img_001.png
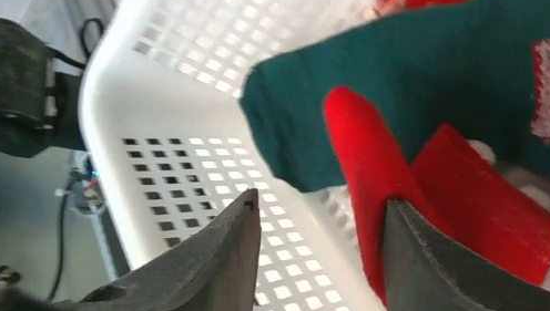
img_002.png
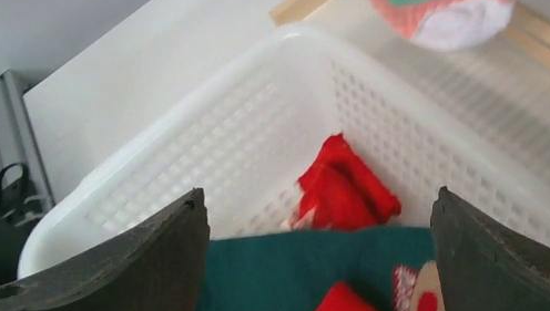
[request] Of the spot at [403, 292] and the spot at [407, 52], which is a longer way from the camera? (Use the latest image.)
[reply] The spot at [407, 52]
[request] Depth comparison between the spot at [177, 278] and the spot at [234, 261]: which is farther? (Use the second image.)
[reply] The spot at [234, 261]
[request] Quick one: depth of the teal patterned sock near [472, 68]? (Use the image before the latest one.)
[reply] Approx. 7.9 inches
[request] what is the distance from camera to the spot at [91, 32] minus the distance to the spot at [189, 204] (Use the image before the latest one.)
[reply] Approx. 9.3 inches
